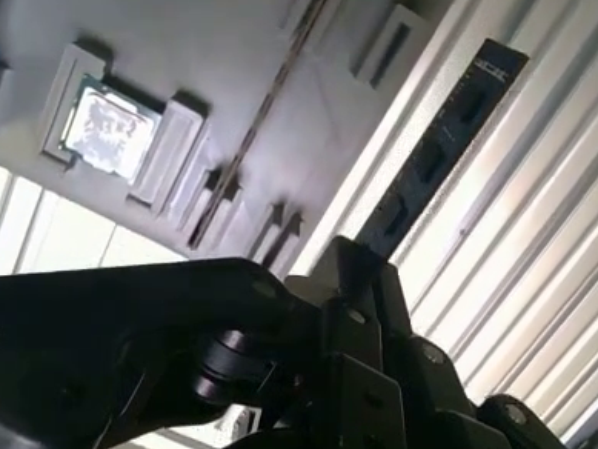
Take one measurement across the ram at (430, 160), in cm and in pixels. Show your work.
Physical size ≈ 5.5 cm
Edges: (370, 248), (508, 48)
Size in the image = sqrt((508 - 370)^2 + (248 - 48)^2) = 243 px
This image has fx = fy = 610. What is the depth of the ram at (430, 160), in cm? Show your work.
Depth = focal length * physical size / size in the image = 610 * 5.5 / 243 = 13.8 cm
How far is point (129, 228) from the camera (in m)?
0.31
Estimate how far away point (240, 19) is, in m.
0.27
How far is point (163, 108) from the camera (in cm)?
28.2
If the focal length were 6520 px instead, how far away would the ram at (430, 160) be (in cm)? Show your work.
Depth = focal length * physical size / size in the image = 6520 * 5.5 / 243 = 147.6 cm
